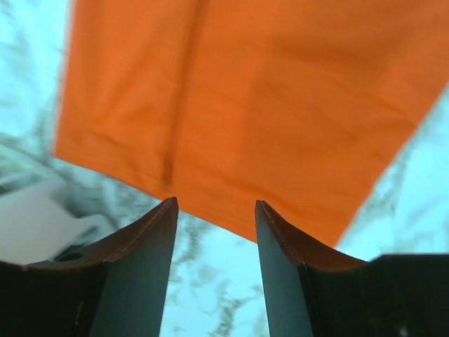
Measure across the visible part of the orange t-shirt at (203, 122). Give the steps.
Physical size ≈ 34.2 cm
Endpoints: (59, 122), (419, 122)
Apparent size = 419 − 59 = 360 px
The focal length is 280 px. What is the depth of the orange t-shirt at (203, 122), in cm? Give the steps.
Distance = focal length × physical size / apparent size = 280 × 34.2 / 360 = 26.6 cm
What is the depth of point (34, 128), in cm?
30.5
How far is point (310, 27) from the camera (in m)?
0.213
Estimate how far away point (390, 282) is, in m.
0.033
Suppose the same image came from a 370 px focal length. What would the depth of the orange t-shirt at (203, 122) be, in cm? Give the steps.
Distance = focal length × physical size / apparent size = 370 × 34.2 / 360 = 35.2 cm
